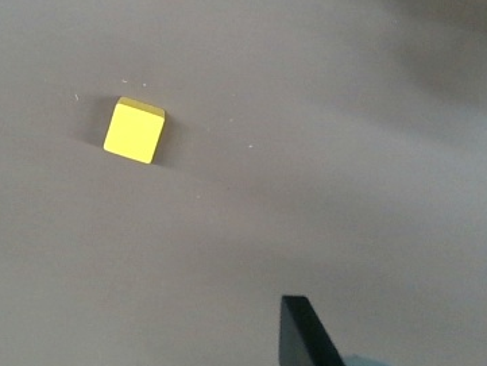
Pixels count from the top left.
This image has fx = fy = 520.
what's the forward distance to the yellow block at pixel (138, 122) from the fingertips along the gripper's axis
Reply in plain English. Still 35.2 centimetres.
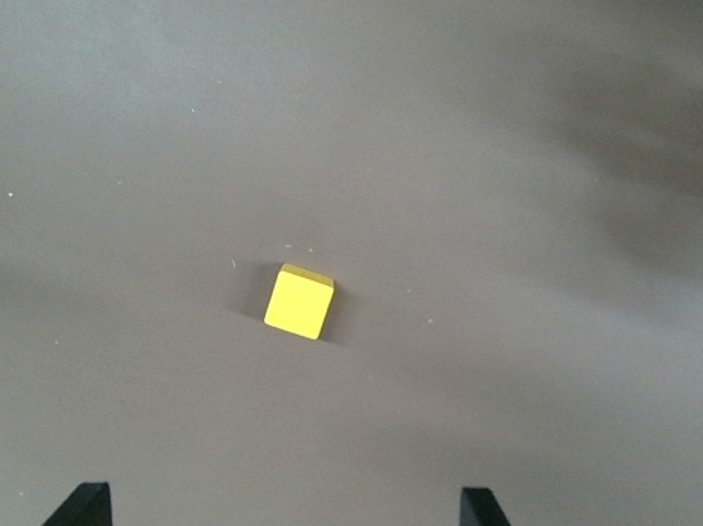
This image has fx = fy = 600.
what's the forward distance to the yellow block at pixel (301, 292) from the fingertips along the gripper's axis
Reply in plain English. Still 35.1 centimetres.
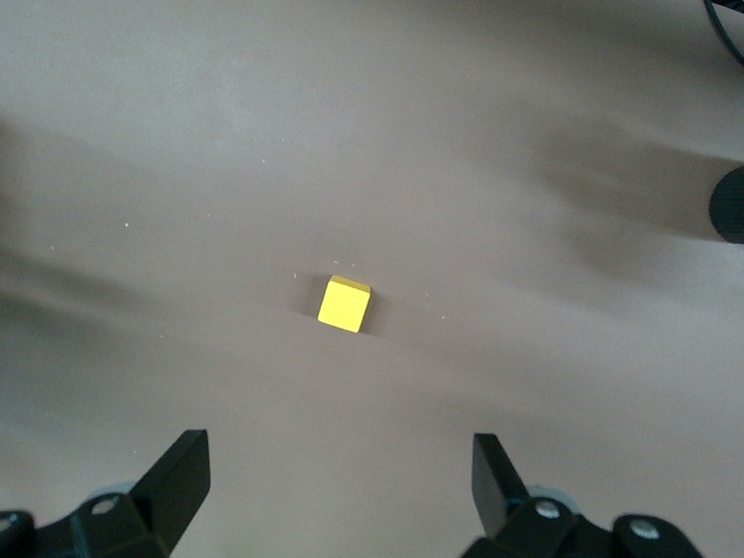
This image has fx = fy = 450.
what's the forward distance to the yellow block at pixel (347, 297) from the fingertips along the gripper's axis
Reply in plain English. Still 35.4 centimetres.
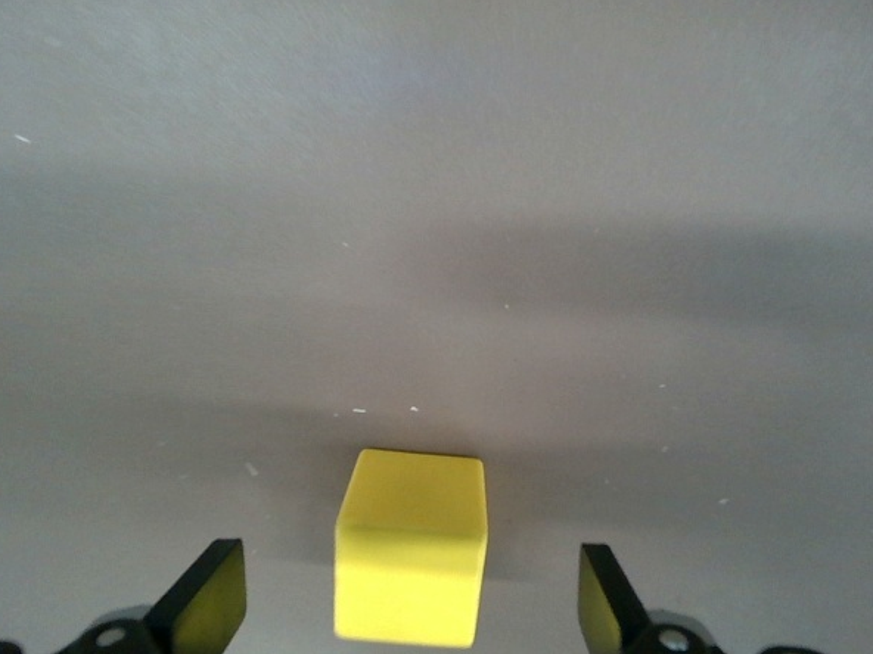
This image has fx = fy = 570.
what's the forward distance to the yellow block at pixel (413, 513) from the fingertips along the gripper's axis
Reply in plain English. Still 2.4 centimetres.
